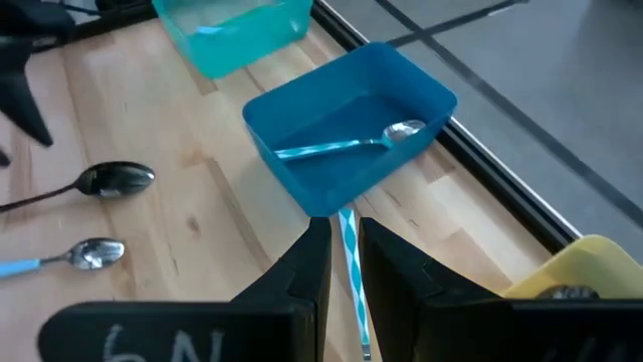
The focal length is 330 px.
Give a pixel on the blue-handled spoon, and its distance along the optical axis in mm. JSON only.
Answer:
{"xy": [352, 263], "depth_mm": 284}

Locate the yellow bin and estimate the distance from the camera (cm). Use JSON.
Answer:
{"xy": [593, 265], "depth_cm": 24.5}

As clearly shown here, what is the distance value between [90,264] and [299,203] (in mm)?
195

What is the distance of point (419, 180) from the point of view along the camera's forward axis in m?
0.344

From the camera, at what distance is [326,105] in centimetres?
38.2

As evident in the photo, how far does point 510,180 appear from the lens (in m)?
0.326

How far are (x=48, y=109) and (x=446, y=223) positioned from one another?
48.4 cm

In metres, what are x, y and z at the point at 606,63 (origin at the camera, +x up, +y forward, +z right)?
(0.615, 1.741, 1.546)

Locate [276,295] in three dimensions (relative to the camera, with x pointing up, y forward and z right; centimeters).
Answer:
(-2.1, 6.0, -0.8)

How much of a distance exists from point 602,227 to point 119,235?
1592 millimetres

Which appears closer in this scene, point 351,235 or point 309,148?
point 351,235

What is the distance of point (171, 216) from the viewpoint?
32.1 centimetres

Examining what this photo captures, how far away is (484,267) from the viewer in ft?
0.965

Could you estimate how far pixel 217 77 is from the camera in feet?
1.412

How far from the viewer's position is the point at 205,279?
0.288 m

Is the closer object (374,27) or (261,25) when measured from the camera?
(261,25)

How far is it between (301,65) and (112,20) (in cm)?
29.7

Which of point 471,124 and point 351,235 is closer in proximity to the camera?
point 351,235

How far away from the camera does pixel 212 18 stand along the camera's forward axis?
19.43 inches
